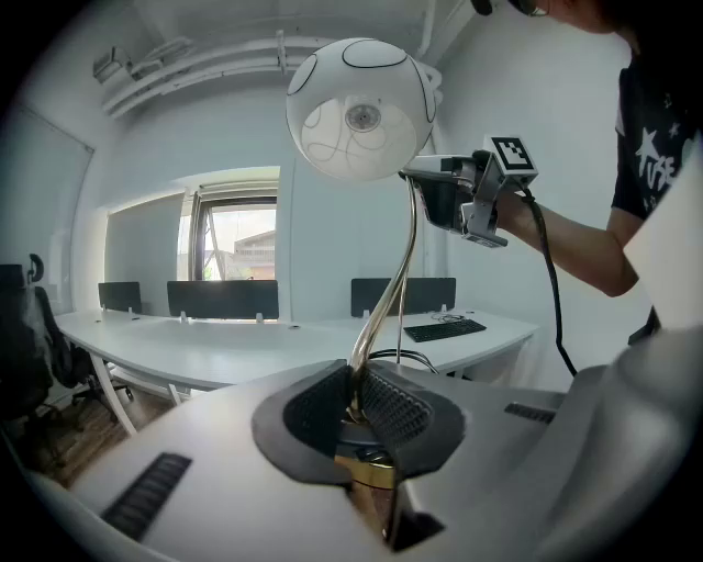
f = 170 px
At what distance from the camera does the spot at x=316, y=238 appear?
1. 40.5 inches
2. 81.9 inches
1

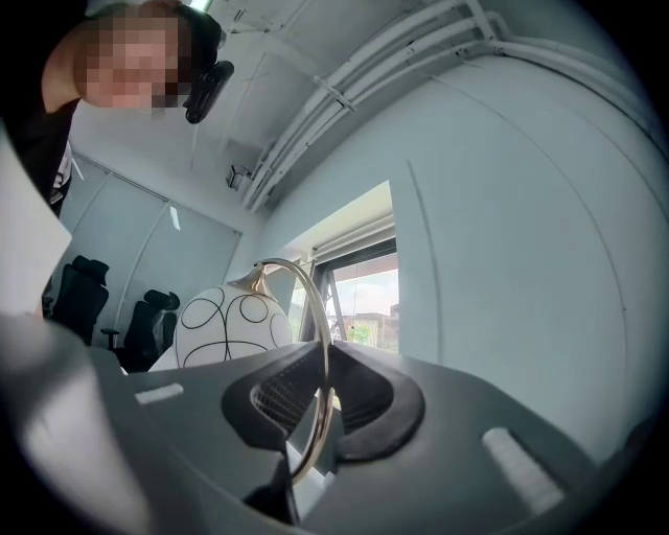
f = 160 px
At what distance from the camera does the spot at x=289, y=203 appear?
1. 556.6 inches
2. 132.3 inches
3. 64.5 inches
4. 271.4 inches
3

